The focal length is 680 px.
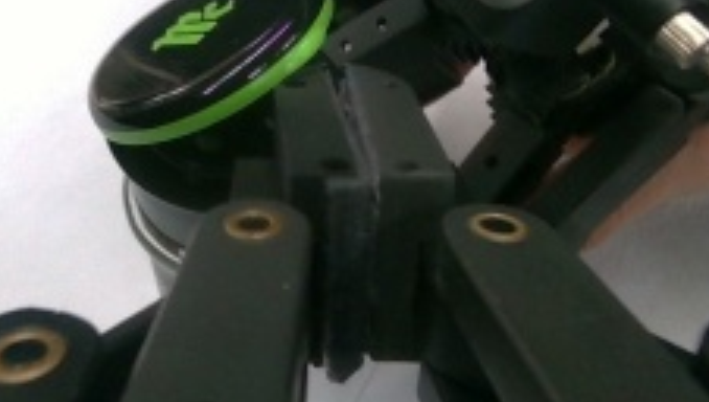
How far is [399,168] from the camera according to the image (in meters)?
0.08

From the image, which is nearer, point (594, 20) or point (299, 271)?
point (299, 271)

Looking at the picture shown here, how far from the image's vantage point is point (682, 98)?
125 millimetres

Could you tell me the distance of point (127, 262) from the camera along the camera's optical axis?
0.20m

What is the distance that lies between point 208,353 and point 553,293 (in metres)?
0.03

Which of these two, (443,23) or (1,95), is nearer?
(443,23)

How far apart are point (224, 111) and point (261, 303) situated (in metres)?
0.06

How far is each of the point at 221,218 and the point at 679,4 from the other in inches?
2.78

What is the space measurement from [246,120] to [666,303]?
6.63 inches

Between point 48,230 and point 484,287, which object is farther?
point 48,230

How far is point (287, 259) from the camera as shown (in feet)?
0.23

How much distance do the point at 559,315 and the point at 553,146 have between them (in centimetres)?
8.0

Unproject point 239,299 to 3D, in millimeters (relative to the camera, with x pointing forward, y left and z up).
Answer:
(63, 11, -9)

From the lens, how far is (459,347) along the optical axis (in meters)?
0.08

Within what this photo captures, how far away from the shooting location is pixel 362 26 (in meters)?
0.15

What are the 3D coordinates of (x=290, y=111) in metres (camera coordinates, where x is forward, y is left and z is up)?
(0.096, 0.009, 0.013)

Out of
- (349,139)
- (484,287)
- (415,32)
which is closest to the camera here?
(484,287)

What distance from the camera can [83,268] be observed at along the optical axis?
0.655 feet

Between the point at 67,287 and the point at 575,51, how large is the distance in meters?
0.15

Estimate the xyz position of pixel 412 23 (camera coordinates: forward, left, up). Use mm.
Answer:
(152, -13, 39)

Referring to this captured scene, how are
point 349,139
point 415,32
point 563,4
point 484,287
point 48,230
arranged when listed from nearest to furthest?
point 484,287
point 349,139
point 563,4
point 415,32
point 48,230

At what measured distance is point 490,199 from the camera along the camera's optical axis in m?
0.14

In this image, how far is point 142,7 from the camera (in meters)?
0.25
